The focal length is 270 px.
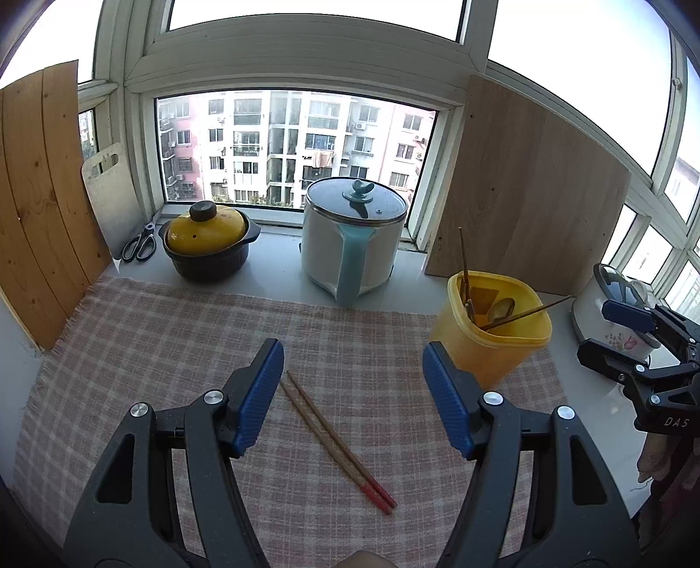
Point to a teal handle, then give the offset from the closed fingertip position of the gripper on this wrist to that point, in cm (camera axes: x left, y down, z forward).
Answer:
(354, 244), offset (-0.5, -7.7, 22.3)

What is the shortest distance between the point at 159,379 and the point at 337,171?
0.52 meters

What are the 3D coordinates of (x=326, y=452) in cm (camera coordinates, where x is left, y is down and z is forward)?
(2.9, 20.3, 26.1)

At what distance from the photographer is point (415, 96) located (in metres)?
0.41

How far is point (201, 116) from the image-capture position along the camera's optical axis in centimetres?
44.8

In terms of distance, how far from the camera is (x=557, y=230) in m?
0.48

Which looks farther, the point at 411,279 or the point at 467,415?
the point at 411,279

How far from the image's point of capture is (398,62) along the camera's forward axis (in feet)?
1.13

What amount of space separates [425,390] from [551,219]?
1.515ft

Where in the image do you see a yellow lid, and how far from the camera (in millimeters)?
(205, 244), 379 millimeters

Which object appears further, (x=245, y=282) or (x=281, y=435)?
(x=245, y=282)

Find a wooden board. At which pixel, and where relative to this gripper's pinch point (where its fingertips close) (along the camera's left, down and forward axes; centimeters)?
[525,209], offset (-36.0, -17.2, 33.1)

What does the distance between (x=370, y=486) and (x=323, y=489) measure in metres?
0.05

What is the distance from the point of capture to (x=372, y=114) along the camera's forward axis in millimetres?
472

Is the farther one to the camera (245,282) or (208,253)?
(245,282)

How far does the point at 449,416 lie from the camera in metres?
0.08

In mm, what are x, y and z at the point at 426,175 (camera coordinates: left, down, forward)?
(-160, -213, 526)

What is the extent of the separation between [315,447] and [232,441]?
250 mm

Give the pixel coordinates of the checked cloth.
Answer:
(153, 349)

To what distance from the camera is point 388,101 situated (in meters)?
0.44

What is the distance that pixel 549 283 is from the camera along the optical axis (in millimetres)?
558
